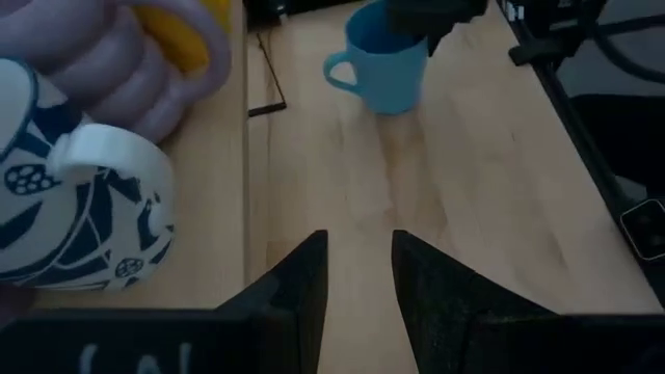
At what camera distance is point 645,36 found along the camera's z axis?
1.442 meters

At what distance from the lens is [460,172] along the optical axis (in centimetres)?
35.7

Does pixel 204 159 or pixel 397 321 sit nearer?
pixel 204 159

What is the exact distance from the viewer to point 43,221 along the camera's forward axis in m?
0.123

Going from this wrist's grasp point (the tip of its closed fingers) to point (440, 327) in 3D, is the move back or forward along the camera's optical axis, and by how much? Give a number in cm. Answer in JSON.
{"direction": "back", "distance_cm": 3.8}

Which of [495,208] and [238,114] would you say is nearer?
[238,114]

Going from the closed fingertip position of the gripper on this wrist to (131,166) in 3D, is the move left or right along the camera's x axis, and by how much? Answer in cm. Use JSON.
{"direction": "left", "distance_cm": 8.6}

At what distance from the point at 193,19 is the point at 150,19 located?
52 mm

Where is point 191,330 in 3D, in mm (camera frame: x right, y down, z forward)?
(-15, 14, 34)

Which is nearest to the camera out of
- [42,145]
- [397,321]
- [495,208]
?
[42,145]

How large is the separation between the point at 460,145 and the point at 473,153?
16 millimetres

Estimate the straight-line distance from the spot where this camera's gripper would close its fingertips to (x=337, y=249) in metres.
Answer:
0.230

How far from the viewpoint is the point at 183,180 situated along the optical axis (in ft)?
0.721

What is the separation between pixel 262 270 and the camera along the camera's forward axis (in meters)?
0.335

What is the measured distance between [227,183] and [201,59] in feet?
0.365

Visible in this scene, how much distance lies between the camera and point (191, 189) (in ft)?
0.705

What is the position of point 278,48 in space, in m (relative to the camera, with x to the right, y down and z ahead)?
(-0.082, -0.209, 0.493)

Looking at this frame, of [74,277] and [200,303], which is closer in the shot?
[74,277]

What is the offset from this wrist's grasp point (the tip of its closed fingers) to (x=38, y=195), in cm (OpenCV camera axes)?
(-11.5, -1.7, 0.9)

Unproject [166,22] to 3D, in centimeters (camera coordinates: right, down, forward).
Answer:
(-11.0, -11.0, 21.8)

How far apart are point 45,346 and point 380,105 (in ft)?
1.264

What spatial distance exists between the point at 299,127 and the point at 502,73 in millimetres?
259

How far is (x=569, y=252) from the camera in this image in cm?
30.3

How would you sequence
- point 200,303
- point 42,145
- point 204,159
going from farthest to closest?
point 204,159
point 200,303
point 42,145

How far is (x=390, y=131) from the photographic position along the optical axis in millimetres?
396

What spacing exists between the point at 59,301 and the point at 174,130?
0.126m

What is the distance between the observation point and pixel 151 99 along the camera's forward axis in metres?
0.211
